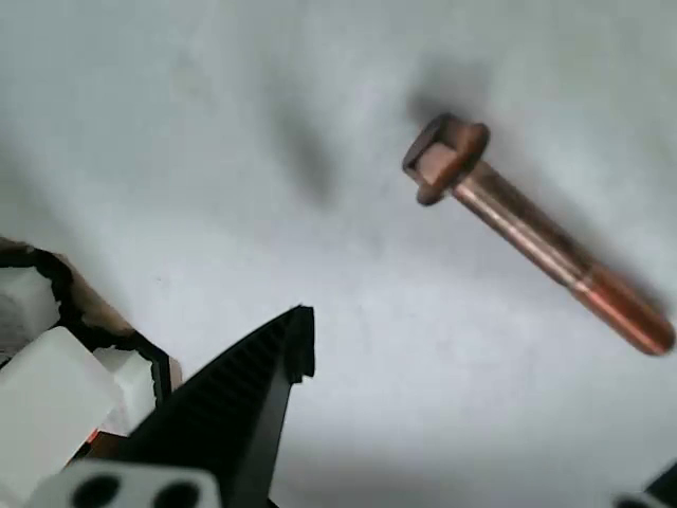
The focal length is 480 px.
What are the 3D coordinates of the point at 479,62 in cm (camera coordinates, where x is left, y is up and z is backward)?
(-3.1, 3.9, -10.1)

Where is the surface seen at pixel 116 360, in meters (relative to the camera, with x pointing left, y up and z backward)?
(0.091, -0.048, -0.208)

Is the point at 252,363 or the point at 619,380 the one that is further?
the point at 619,380

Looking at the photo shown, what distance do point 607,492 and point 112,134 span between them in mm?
197

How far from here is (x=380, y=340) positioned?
15.8 cm

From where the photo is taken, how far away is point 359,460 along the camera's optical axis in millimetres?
206

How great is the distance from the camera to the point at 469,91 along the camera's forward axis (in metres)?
0.105

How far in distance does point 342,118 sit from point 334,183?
19 millimetres

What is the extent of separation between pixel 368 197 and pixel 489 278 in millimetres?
39

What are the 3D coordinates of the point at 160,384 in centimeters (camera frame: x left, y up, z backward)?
(7.6, -6.1, -21.5)

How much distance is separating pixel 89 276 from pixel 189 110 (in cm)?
10.4

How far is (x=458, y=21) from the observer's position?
0.098 m

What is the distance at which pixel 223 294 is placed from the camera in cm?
17.6

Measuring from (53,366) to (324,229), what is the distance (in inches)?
4.53

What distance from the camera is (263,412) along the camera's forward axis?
0.096 m

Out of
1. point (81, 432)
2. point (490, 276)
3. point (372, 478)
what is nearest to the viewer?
point (490, 276)

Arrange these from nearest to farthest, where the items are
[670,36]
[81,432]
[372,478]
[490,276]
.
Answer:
[670,36] < [490,276] < [81,432] < [372,478]

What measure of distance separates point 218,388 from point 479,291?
74 millimetres

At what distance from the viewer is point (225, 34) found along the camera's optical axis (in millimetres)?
118

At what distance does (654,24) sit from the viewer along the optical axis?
0.285 feet

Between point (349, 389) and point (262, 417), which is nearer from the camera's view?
point (262, 417)

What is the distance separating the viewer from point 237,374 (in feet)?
0.342
